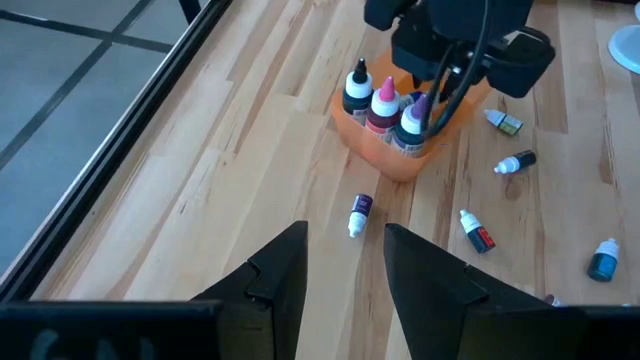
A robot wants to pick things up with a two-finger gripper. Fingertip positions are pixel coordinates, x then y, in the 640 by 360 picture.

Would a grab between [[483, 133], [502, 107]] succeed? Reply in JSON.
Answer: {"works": true}

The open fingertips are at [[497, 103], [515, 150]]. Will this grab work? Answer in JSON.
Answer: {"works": true}

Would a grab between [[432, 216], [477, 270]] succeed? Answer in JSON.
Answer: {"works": false, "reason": "misses"}

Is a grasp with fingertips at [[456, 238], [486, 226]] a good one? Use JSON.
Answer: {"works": true}

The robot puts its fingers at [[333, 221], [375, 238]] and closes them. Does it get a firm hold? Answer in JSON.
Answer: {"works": true}

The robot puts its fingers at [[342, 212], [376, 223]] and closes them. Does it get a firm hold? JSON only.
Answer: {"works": true}

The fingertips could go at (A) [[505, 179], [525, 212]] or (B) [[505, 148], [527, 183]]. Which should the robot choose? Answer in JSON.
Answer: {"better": "B", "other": "misses"}

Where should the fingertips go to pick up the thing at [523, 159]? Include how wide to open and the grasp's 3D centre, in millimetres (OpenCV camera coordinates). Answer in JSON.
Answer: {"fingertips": [[503, 154], [523, 179]], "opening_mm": 39, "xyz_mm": [230, -20, 388]}

